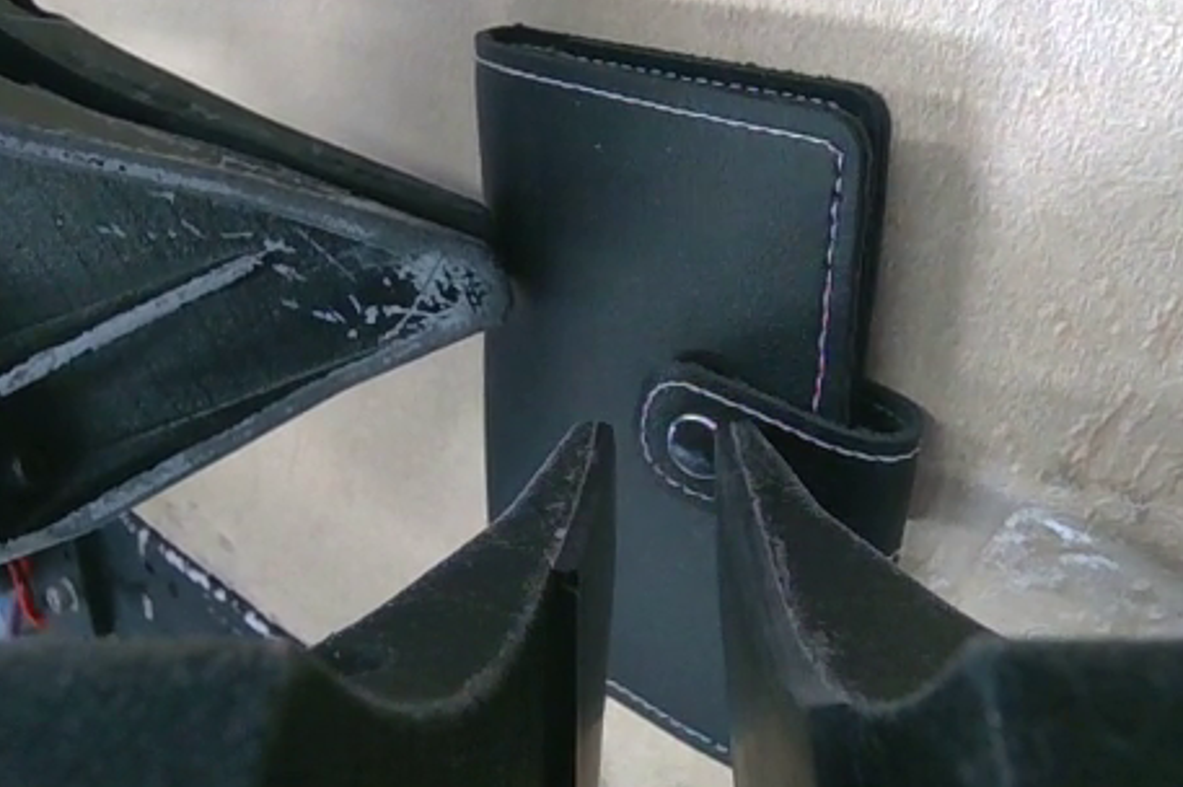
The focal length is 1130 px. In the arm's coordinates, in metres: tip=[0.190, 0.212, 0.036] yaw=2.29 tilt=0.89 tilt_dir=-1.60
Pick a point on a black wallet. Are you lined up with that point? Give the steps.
Black wallet: pixel (682, 172)
Going straight down, the gripper lands at: (711, 419)
Gap right in the image ≈ -0.008 m
Gap up in the image ≈ 0.033 m
Image right, in the arm's axes = (cos(yaw), sin(yaw)) = (cos(2.29), sin(2.29)) = (-0.659, 0.752)
Image up, in the arm's axes = (-sin(yaw), cos(yaw)) = (-0.752, -0.659)
Move = gap right × image right + gap up × image up = -0.008 × (-0.659, 0.752) + 0.033 × (-0.752, -0.659) = (-0.020, -0.028) m
New position = tip + move = (0.190, 0.212) + (-0.020, -0.028) = (0.170, 0.184) m
Distance to move = √((-0.020)² + (-0.028)²) = 0.034 m
Lined up (within 0.02 m)? 0.034 ≥ 0.02, so no
